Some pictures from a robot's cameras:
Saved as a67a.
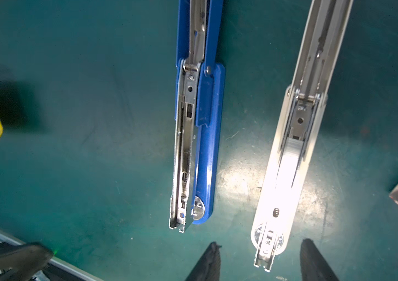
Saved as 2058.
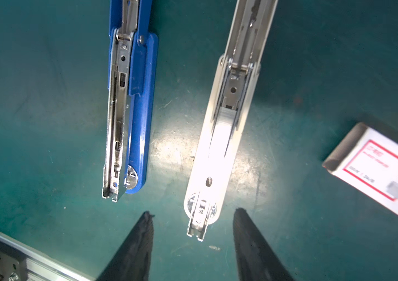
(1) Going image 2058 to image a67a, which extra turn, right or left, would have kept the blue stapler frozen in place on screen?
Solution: right
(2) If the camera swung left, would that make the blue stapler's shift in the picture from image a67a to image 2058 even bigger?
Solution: no
